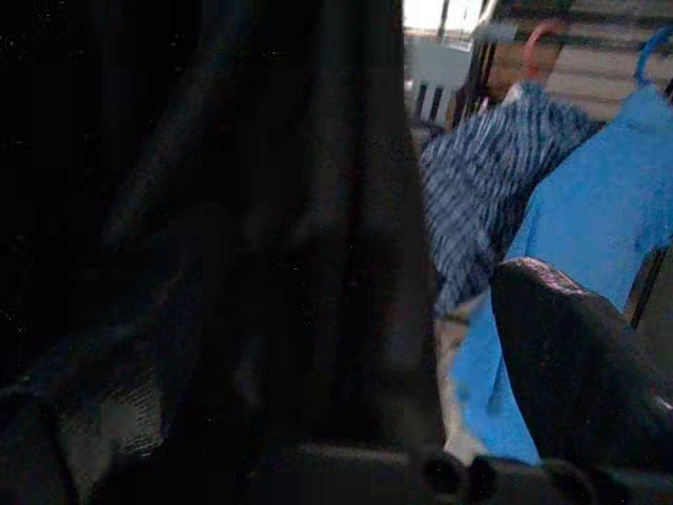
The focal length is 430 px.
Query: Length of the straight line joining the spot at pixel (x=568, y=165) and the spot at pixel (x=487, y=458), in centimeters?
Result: 52.0 cm
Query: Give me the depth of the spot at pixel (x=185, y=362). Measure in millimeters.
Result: 80 mm
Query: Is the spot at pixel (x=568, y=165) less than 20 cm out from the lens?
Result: no
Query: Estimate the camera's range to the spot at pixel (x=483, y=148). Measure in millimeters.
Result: 528 mm
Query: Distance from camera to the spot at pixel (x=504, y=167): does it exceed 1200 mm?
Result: no
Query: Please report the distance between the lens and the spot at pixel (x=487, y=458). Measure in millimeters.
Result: 57 mm
